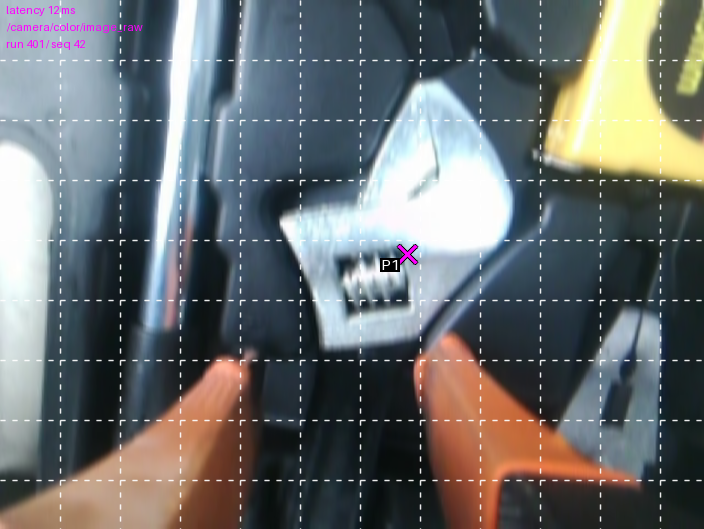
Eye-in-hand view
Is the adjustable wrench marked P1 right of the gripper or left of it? right
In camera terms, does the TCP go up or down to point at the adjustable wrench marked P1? up
